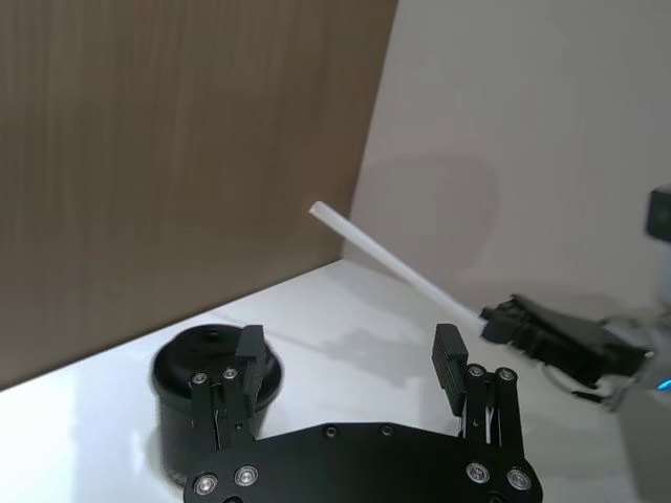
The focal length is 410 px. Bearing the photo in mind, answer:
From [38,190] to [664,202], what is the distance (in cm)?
47.4

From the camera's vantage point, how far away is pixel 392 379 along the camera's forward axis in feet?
1.601

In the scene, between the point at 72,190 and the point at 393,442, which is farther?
the point at 72,190

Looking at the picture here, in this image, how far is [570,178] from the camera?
2.131ft

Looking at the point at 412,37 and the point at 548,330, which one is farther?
the point at 412,37

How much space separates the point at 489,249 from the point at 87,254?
2.028 feet

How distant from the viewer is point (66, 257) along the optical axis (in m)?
0.356

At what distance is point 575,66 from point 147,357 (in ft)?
2.306

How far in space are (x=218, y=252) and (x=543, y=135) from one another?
1.748 feet

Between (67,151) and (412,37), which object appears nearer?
(67,151)

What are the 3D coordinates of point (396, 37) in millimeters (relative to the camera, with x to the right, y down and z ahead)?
(110, -384, 726)

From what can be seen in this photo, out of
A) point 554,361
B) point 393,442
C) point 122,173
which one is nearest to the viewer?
point 393,442

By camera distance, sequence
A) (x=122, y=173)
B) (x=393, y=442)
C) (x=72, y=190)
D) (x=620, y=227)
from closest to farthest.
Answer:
(x=393, y=442), (x=72, y=190), (x=122, y=173), (x=620, y=227)

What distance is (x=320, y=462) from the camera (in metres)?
0.104

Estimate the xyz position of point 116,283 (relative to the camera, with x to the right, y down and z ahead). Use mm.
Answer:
(-219, 30, 412)

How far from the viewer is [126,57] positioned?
0.345 metres

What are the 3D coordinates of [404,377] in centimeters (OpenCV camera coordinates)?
(8.4, 15.0, 49.9)

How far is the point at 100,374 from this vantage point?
38.9cm

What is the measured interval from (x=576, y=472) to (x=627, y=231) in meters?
0.388

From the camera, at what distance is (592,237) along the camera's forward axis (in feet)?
2.145

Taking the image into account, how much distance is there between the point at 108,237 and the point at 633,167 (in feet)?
2.301

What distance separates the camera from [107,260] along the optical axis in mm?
394

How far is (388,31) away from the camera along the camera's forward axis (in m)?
0.721
